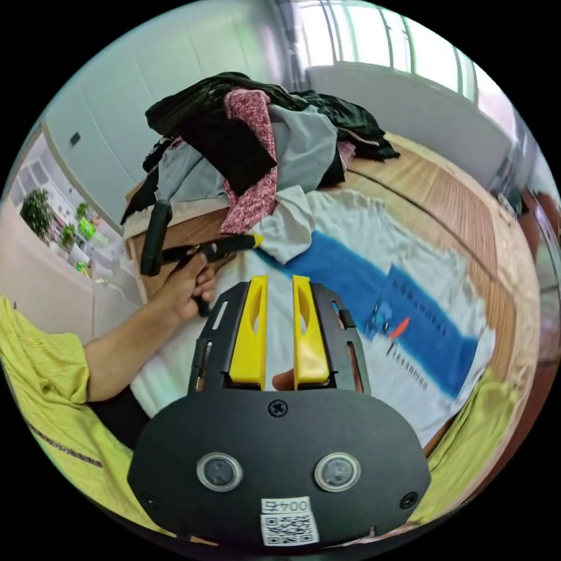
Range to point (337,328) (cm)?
About 7.8 cm.

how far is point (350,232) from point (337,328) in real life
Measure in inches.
About 13.4 in.

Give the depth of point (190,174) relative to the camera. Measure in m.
About 0.432 m.

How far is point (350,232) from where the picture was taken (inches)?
About 14.0 in.

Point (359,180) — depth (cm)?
About 44.5 cm.

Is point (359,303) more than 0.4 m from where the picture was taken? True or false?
False.

